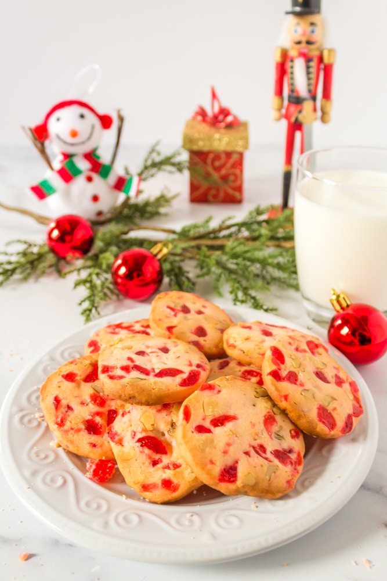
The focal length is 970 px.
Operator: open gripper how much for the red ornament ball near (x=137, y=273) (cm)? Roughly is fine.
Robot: 3
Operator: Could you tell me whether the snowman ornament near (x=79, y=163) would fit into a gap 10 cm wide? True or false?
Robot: True.
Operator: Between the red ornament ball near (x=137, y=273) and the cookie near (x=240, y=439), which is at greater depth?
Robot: red ornament ball
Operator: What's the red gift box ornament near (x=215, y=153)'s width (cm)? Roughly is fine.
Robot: 4
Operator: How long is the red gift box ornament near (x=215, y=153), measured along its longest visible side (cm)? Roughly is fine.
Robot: 9
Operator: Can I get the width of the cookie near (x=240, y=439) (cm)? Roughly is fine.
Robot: 7
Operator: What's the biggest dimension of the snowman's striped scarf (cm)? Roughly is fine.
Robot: 8
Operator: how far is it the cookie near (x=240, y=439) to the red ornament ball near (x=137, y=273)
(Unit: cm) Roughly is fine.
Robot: 19
